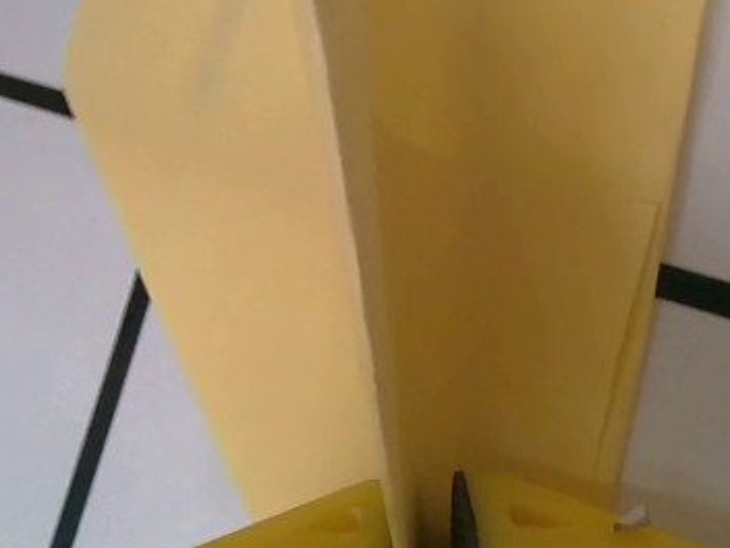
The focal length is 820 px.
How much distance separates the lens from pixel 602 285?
89mm

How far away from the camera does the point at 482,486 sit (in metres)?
0.086

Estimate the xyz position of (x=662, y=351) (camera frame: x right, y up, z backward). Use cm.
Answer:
(3.3, -0.9, -9.0)

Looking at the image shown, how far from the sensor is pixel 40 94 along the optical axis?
5.13 inches

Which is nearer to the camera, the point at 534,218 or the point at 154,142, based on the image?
the point at 534,218

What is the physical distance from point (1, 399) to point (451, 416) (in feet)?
0.240

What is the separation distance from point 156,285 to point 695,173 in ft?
0.241

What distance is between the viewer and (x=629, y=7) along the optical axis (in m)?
0.088

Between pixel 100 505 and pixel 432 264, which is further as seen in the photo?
pixel 100 505

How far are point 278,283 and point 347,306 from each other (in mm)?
11

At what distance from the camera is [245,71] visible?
114 mm

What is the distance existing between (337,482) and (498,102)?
51mm

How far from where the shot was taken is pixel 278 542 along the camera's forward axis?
0.076m

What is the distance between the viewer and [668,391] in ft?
0.293

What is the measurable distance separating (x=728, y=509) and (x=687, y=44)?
1.99 inches

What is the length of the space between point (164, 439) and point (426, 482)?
0.041 meters

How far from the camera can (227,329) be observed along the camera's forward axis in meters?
0.112

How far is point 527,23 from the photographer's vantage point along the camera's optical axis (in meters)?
0.092

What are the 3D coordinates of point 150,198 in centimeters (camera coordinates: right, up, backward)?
(-3.1, 1.1, -11.9)

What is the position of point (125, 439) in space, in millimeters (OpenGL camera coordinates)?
(-33, -23, -118)
